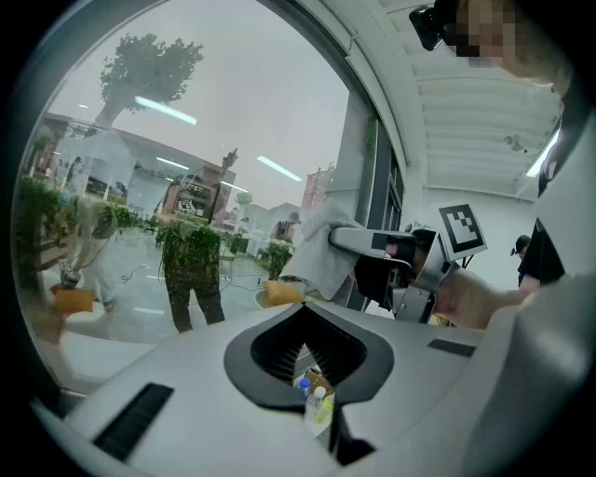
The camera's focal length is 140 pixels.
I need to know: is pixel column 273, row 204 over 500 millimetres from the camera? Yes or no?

Yes

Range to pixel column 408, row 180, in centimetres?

It's roughly 160.1 centimetres from the lens.

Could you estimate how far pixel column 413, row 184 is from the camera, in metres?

1.557 metres, roughly.

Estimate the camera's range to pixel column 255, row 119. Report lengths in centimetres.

The camera is 54.1 centimetres from pixel column 255, row 119.

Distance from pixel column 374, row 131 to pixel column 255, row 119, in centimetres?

approx 115.7 centimetres

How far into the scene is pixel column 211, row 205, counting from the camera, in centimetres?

Roughly 50.5 centimetres from the viewpoint.

